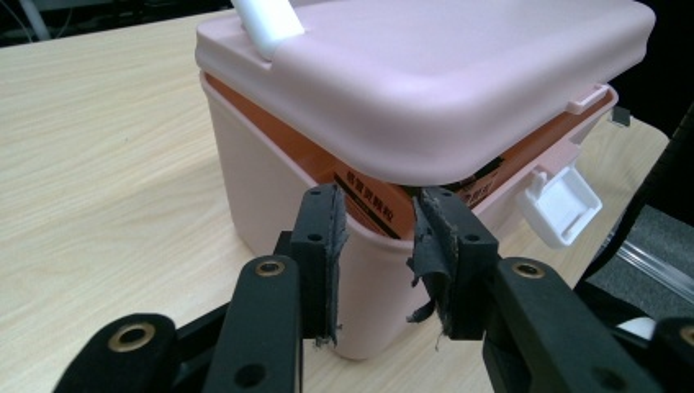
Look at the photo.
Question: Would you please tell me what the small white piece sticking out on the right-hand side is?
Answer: It appears to be an open plastic latch.

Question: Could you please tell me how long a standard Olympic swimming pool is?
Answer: A standard Olympic swimming pool is 50 metres long.

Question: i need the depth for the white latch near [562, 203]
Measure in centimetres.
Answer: Its depth is about 17.6 centimetres.

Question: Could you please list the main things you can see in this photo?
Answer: There is a pale pink storage box with its lid ajar, an orange package with dark printing inside it, a light wooden table and a black gripper.

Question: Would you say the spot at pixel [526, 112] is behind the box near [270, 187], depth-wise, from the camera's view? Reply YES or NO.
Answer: NO

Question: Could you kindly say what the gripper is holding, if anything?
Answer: It isn't holding anything.

